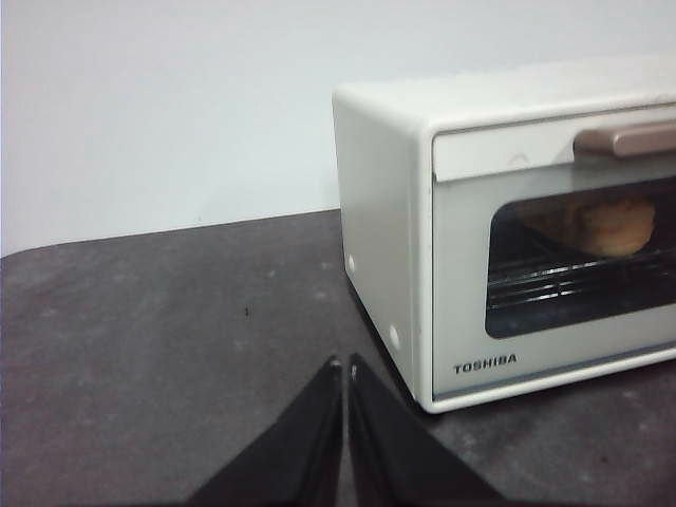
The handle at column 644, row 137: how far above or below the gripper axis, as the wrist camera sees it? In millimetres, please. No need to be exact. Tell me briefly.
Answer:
45 mm up.
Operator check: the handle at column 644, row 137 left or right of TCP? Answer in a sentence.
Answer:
Pretty sure it's right.
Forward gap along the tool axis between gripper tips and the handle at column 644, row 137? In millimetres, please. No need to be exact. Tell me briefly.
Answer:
109 mm forward.
